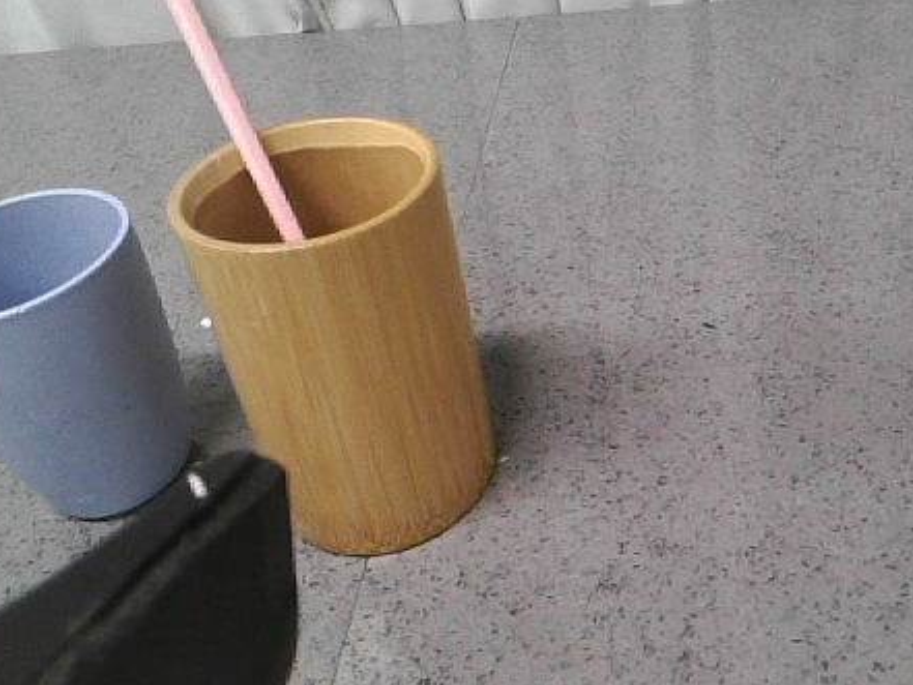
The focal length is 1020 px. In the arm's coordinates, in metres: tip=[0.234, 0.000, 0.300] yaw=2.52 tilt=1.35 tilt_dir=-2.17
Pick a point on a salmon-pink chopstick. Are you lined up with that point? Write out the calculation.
Salmon-pink chopstick: pixel (210, 58)
Going straight down, the gripper lands: below the image
Error right in the image ≈ -0.131 m
Error up in the image ≈ 0.226 m
Image right, in the arm's axes = (cos(yaw), sin(yaw)) = (cos(2.52), sin(2.52)) = (-0.813, 0.582)
Image up, in the arm's axes = (-sin(yaw), cos(yaw)) = (-0.582, -0.813)
Move = error right × image right + error up × image up = -0.131 × (-0.813, 0.582) + 0.226 × (-0.582, -0.813) = (-0.025, -0.260) m
Goal = tip + move = (0.234, 0.000) + (-0.025, -0.260) = (0.209, -0.260) m
Length of the move = √((-0.025)² + (-0.260)²) = 0.261 m
Lined up (within 0.02 m)? 0.261 ≥ 0.02, so no
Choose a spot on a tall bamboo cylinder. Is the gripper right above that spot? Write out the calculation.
Tall bamboo cylinder: pixel (342, 334)
Going straight down, the gripper lands: below the image
Error right in the image ≈ -0.091 m
Error up in the image ≈ 0.156 m
Image right, in the arm's axes = (cos(yaw), sin(yaw)) = (cos(2.52), sin(2.52)) = (-0.813, 0.582)
Image up, in the arm's axes = (-sin(yaw), cos(yaw)) = (-0.582, -0.813)
Move = error right × image right + error up × image up = -0.091 × (-0.813, 0.582) + 0.156 × (-0.582, -0.813) = (-0.017, -0.180) m
Goal = tip + move = (0.234, 0.000) + (-0.017, -0.180) = (0.217, -0.180) m
Length of the move = √((-0.017)² + (-0.180)²) = 0.181 m
Lined up (within 0.02 m)? 0.181 ≥ 0.02, so no
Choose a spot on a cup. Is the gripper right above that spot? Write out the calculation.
Cup: pixel (54, 342)
Going straight down, the gripper lands: below the image
Error right in the image ≈ -0.190 m
Error up in the image ≈ 0.174 m
Image right, in the arm's axes = (cos(yaw), sin(yaw)) = (cos(2.52), sin(2.52)) = (-0.813, 0.582)
Image up, in the arm's axes = (-sin(yaw), cos(yaw)) = (-0.582, -0.813)
Move = error right × image right + error up × image up = -0.190 × (-0.813, 0.582) + 0.174 × (-0.582, -0.813) = (0.053, -0.252) m
Goal = tip + move = (0.234, 0.000) + (0.053, -0.252) = (0.287, -0.252) m
Length of the move = √(0.053² + (-0.252)²) = 0.258 m
Lined up (within 0.02 m)? 0.258 ≥ 0.02, so no
